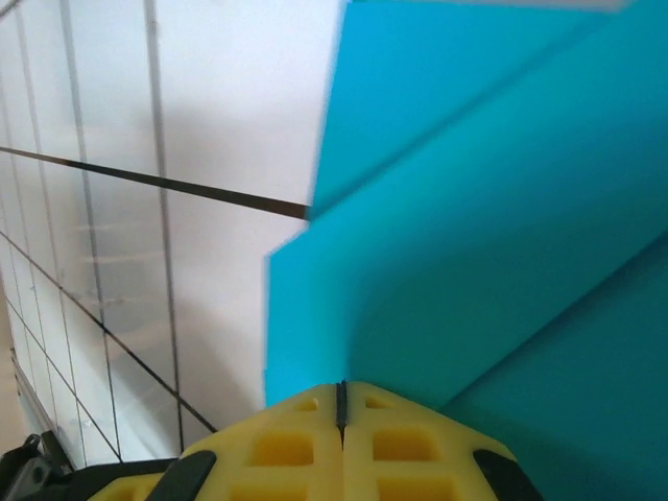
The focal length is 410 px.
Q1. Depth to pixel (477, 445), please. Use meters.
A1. 0.064 meters

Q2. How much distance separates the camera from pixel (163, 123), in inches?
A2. 6.2 inches

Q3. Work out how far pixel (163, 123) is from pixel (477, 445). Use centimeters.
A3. 15.1 centimeters

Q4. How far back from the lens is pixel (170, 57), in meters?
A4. 0.145 meters

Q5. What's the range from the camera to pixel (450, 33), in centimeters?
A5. 7.4 centimeters

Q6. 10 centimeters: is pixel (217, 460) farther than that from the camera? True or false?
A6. False

